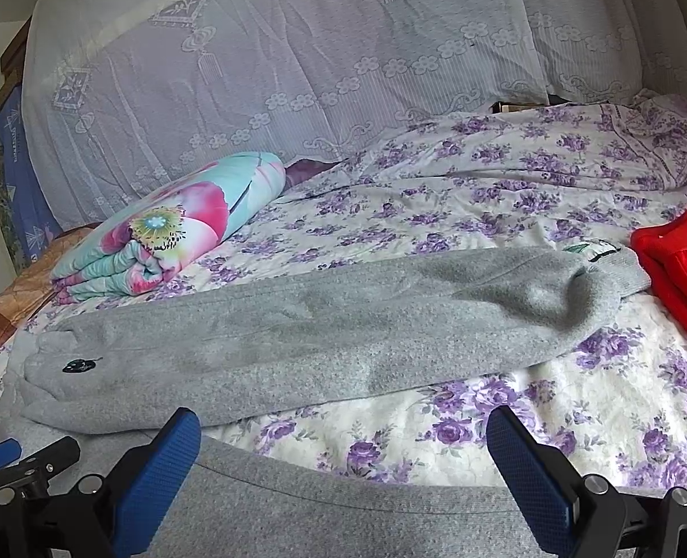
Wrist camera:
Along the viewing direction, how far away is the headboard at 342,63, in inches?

That's 25.0 inches.

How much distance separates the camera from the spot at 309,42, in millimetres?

Depth: 629 millimetres.

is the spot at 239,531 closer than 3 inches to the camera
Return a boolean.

false

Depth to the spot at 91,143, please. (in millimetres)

Its depth is about 801 millimetres.

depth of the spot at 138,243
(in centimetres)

Looks like 45.5 centimetres.

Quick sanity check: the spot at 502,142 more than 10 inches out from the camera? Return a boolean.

true

